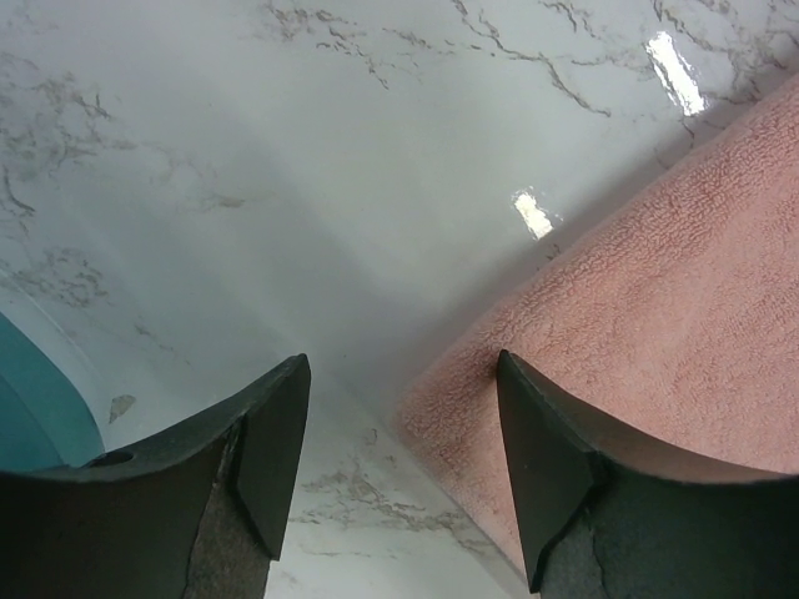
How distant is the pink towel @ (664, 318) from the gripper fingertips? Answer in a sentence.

It measures 0.089 m.

